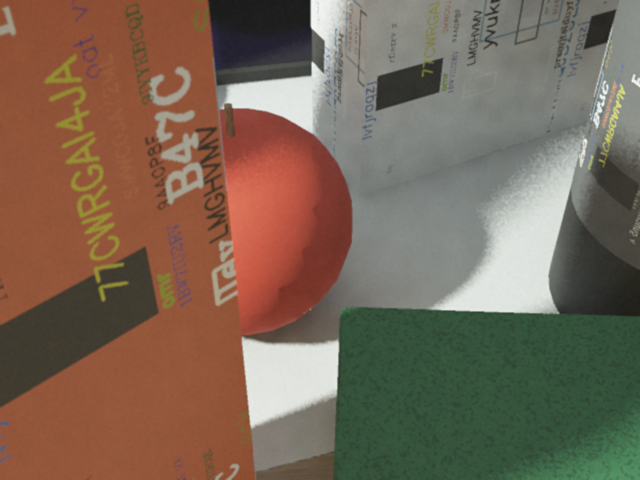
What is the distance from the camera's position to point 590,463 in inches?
7.71

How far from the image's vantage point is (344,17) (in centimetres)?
28.8

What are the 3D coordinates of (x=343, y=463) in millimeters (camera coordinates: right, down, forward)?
(6, 53, 196)

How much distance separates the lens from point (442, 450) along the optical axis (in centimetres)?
19.9

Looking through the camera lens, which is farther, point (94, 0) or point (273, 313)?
point (273, 313)

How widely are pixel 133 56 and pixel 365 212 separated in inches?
8.44

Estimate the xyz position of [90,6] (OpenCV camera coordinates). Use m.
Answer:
(-0.028, -0.029, 0.101)

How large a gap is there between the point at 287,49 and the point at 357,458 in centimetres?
24.3

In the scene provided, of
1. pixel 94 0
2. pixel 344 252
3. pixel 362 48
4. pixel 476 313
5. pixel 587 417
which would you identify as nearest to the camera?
pixel 94 0

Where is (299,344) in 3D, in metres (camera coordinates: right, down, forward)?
(-0.007, 0.034, 0.271)

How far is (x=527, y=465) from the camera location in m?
0.20

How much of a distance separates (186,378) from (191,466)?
0.091ft

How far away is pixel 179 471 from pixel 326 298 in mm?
123

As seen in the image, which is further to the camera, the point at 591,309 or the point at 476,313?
the point at 591,309

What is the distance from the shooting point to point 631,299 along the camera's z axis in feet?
0.81

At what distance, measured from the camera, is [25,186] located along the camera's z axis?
0.355 ft

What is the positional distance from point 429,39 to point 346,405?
0.14 meters

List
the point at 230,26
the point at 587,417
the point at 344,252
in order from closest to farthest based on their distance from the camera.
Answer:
the point at 587,417 < the point at 344,252 < the point at 230,26

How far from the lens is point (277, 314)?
0.25 metres

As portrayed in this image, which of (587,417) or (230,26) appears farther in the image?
(230,26)

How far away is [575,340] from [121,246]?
0.14m

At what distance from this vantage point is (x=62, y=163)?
0.362 feet

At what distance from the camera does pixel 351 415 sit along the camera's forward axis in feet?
0.68
